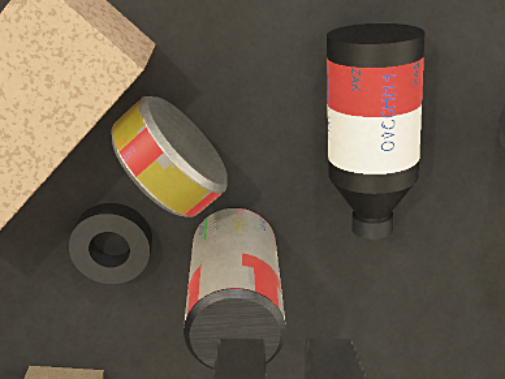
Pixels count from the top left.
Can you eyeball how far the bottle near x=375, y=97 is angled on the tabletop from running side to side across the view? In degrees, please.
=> Around 87°.
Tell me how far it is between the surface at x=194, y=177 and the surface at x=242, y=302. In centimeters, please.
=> Around 8.4 centimeters.
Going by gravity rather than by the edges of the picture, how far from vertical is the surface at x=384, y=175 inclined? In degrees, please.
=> Around 87°.
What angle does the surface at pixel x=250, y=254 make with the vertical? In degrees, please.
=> Around 0°.
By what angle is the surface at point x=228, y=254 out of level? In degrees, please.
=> Around 90°.
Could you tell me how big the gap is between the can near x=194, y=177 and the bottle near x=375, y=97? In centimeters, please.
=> Around 7.3 centimeters.
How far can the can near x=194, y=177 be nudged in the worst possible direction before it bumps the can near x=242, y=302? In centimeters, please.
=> Around 2.4 centimeters.
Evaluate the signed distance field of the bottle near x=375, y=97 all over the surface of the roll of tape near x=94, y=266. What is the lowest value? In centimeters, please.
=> Around 14.7 centimeters.
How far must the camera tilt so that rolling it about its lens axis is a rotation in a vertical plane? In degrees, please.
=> Around 65°.
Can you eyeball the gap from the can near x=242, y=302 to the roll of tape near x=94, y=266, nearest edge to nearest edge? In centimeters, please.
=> Around 3.3 centimeters.
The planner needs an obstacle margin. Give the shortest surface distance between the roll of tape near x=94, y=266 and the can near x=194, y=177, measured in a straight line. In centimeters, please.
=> Around 5.0 centimeters.
